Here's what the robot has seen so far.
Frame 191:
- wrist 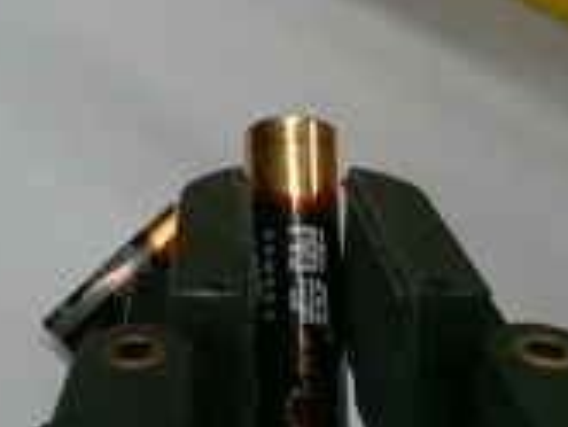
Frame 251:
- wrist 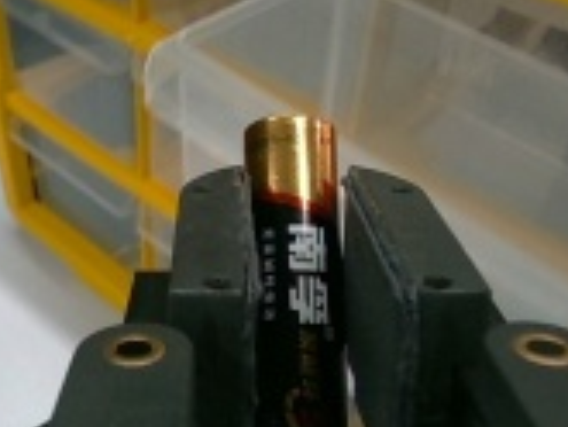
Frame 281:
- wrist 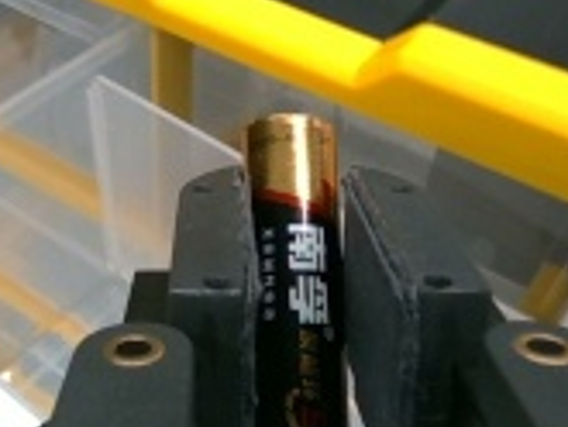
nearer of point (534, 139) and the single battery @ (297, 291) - the single battery @ (297, 291)
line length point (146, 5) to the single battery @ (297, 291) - 11 cm
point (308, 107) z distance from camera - 18 cm
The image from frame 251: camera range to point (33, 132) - 46 cm
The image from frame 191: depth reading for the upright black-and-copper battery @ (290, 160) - 10 cm
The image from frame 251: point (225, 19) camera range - 20 cm
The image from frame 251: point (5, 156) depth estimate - 49 cm
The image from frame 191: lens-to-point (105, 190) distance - 23 cm
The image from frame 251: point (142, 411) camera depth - 6 cm
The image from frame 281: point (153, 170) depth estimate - 18 cm
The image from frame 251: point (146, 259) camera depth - 45 cm
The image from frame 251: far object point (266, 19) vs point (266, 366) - point (266, 19)
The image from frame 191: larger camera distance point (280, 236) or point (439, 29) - point (439, 29)
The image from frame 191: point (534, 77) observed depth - 25 cm
